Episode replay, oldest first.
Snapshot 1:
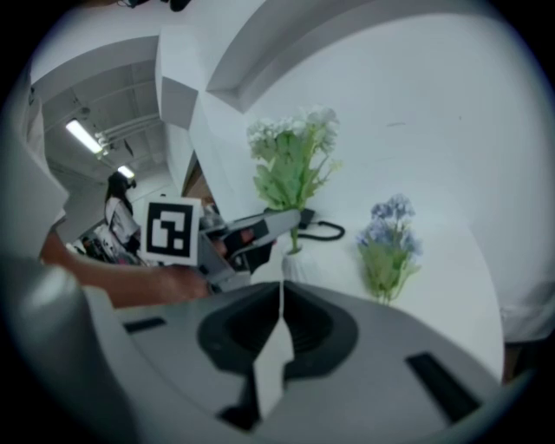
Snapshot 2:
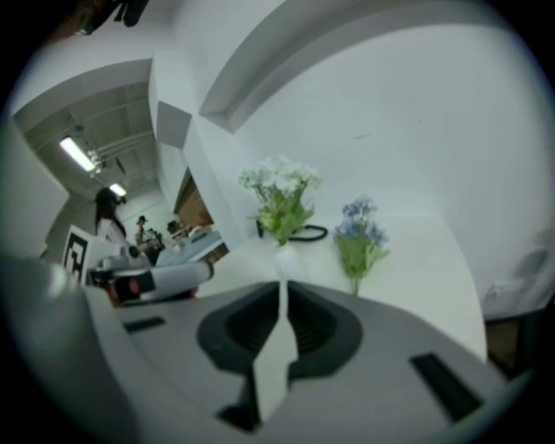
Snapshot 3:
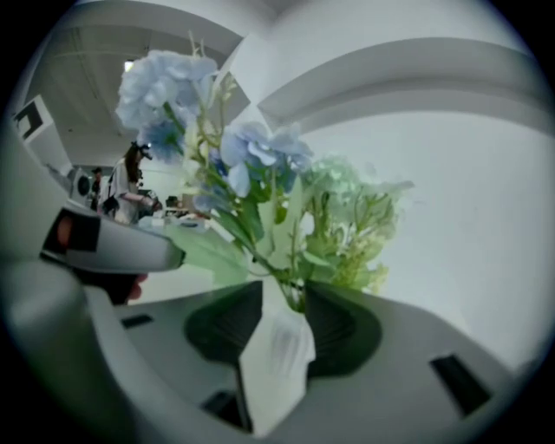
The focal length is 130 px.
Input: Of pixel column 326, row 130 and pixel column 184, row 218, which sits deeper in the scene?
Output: Pixel column 184, row 218
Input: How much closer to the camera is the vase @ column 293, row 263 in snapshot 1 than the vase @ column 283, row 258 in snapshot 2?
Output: 6.0 centimetres
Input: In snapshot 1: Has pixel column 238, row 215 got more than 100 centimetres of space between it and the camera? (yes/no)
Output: No
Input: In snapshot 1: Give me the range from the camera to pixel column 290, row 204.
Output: Around 18.7 centimetres
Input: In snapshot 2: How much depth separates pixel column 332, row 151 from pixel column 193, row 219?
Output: Around 215.8 centimetres
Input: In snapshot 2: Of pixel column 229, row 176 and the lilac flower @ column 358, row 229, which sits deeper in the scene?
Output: Pixel column 229, row 176
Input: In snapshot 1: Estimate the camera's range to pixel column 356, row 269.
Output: Around 25.0 centimetres
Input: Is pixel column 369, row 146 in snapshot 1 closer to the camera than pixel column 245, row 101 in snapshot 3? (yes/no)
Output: Yes
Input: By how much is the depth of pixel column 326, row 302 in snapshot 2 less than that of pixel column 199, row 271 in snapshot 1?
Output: 4.5 centimetres
